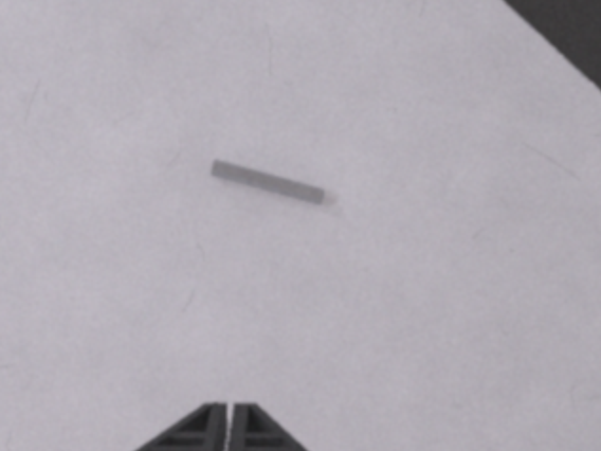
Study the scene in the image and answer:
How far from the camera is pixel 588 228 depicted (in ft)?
1.476

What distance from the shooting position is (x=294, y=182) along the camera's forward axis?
0.433m

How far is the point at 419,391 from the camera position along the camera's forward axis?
0.430 metres

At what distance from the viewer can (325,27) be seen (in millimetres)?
452

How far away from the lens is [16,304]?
418 mm

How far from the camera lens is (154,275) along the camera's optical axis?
1.398 ft

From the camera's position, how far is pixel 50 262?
1.386 feet

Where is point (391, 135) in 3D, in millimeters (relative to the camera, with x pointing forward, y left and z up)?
(447, -47, 47)

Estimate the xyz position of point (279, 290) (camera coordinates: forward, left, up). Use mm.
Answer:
(431, 11, -33)

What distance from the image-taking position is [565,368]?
43.8 cm

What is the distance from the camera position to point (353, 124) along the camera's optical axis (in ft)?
1.464
